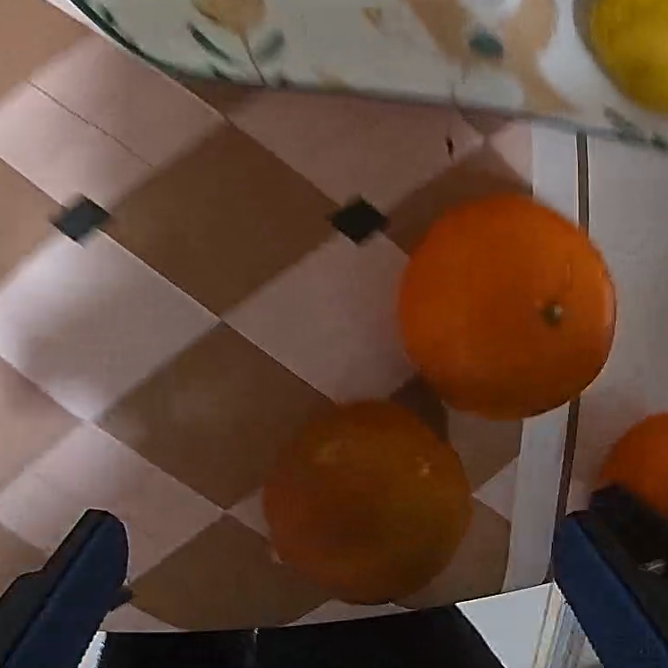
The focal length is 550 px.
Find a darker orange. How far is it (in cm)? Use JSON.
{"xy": [365, 499], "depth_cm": 12.2}
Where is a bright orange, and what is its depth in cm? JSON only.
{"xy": [505, 304], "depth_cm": 12.6}
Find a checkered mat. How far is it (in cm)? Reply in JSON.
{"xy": [63, 304], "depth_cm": 14.7}
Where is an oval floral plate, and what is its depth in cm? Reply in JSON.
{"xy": [332, 17], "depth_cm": 14.2}
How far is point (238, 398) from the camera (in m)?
0.16
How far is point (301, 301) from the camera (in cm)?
16.2
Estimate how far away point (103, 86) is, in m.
0.14
